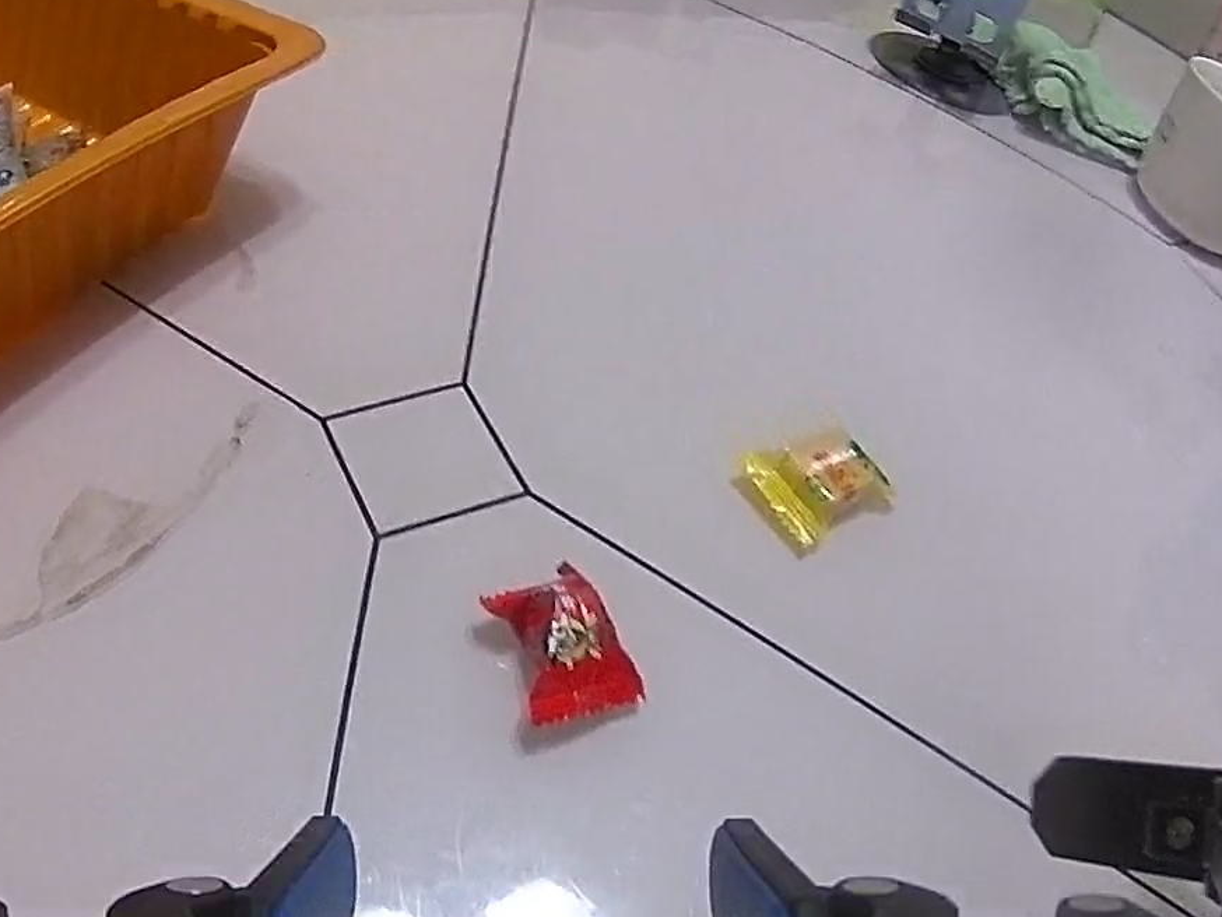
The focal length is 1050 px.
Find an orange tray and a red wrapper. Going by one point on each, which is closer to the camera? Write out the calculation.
Orange tray: at (185, 45), depth ≈ 31.4 cm
Red wrapper: at (565, 631), depth ≈ 24.1 cm
Comparison: 24.1 < 31.4
Closer to the camera: red wrapper
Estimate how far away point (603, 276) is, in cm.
34.9
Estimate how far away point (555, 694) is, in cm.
24.0
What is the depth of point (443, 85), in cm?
41.1
